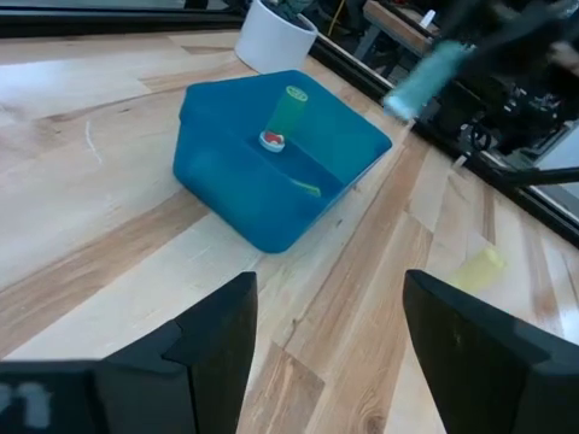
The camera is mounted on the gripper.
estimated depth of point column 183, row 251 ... 254mm.
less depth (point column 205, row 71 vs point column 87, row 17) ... Point column 87, row 17.
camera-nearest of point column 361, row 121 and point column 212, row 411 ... Point column 212, row 411.
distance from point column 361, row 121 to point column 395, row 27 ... 1750mm.
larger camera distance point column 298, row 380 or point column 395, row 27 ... Point column 395, row 27.
